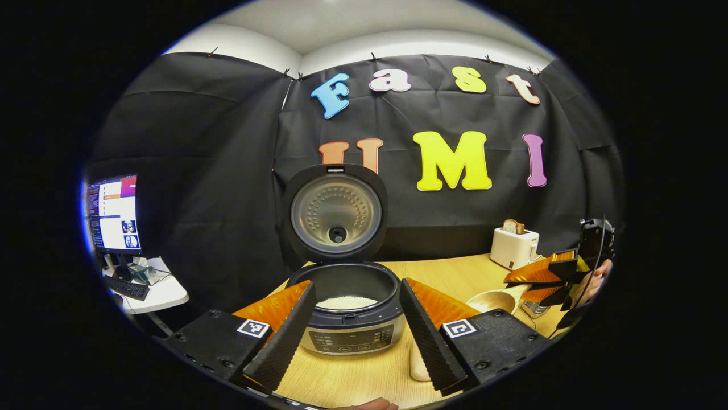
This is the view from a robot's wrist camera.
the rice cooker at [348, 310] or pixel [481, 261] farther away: pixel [481, 261]
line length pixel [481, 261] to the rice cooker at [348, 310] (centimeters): 63.5
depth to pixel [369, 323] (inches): 6.9
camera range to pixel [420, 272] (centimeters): 58.2
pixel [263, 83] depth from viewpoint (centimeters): 69.5
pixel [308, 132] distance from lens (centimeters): 82.6
